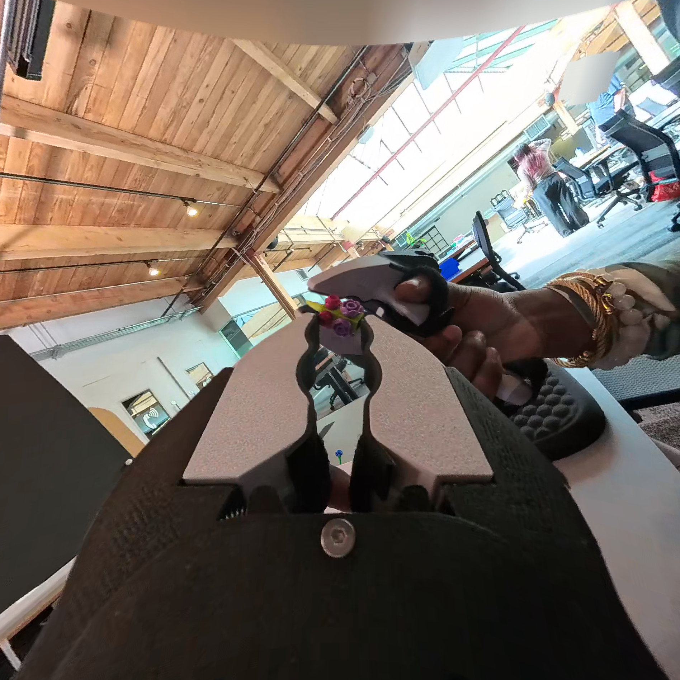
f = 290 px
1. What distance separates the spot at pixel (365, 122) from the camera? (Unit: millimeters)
3790 millimeters or so.
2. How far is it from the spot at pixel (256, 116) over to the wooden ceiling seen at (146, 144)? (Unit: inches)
My estimate is 51.1 inches.
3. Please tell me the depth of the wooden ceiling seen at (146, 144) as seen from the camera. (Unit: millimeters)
Around 2824 millimeters.
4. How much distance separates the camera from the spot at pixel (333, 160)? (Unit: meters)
4.106 meters or so.
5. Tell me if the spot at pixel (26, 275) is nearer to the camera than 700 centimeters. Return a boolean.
True
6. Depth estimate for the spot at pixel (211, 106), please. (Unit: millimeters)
2968 millimeters, roughly.
